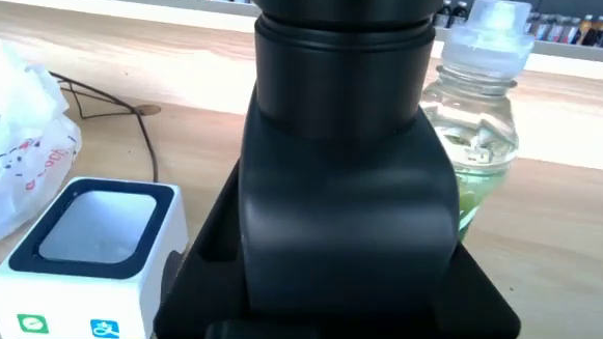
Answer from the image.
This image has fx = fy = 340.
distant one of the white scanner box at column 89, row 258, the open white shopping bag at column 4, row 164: the open white shopping bag
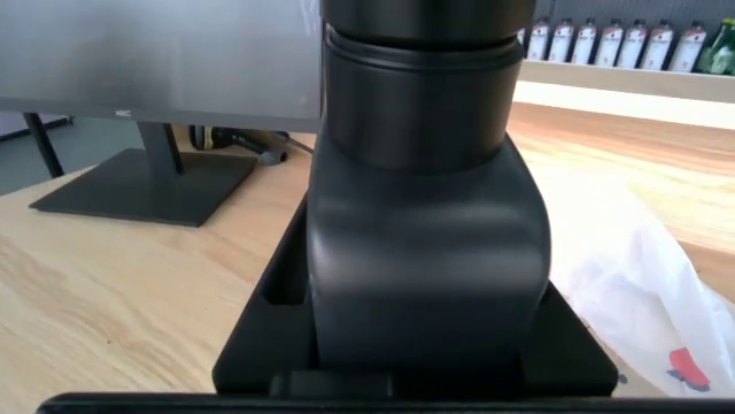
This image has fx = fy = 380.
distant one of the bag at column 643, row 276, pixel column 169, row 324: pixel column 169, row 324
